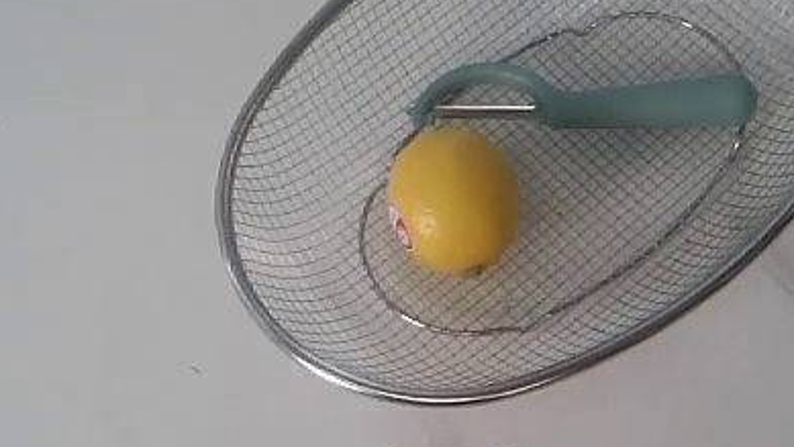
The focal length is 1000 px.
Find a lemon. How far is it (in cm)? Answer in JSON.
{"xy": [456, 201], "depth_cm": 42.1}
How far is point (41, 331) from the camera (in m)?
0.47
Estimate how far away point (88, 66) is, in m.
0.54
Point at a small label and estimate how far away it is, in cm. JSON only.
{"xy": [397, 219], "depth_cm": 43.5}
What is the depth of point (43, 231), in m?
0.50
